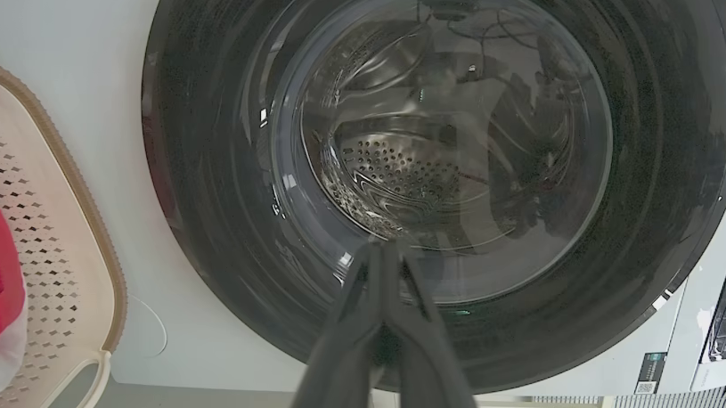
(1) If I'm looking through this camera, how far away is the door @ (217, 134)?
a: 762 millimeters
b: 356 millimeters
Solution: b
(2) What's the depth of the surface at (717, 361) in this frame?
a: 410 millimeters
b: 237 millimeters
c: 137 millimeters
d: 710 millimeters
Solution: a
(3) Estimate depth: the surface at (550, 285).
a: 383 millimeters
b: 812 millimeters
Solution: a
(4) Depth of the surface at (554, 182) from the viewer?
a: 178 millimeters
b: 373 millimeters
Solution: b
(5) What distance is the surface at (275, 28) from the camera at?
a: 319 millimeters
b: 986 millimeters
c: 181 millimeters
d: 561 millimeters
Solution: a
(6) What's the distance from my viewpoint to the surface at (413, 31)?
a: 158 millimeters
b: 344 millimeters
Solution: b
